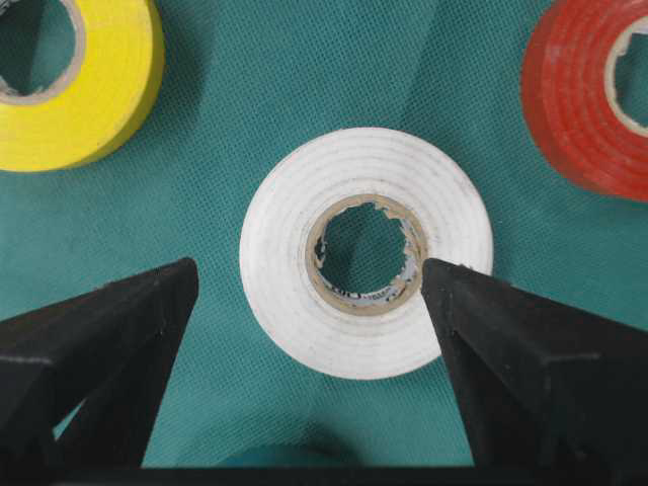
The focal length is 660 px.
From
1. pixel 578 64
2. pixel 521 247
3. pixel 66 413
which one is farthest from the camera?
pixel 521 247

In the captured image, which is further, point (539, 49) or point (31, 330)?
point (539, 49)

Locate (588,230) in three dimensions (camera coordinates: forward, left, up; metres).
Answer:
(0.211, -0.086, 0.007)

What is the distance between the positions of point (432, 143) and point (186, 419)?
0.119 metres

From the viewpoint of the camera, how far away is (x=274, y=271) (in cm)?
19.2

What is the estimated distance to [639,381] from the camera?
0.081m

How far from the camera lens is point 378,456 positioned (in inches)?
8.57

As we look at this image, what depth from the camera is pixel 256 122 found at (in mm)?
203

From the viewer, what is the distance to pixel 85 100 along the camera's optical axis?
18.5cm

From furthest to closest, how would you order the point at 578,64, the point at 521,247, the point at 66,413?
the point at 521,247 → the point at 578,64 → the point at 66,413

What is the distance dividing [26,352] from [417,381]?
0.479 feet

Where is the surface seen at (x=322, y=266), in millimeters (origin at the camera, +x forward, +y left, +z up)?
(209, 0, -5)

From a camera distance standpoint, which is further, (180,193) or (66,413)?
(180,193)

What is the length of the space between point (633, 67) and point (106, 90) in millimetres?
160

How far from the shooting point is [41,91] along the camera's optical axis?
0.606 ft

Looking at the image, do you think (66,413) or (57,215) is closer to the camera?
(66,413)

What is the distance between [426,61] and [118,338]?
0.136 m

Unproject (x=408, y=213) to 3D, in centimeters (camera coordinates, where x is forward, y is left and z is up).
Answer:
(19.2, -2.5, 1.2)

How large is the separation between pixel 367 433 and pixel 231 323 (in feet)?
0.190

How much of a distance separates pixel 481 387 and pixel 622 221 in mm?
114

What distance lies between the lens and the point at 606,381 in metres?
0.082

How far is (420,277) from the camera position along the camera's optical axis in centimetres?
19.3

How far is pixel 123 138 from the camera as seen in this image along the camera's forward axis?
0.194 meters
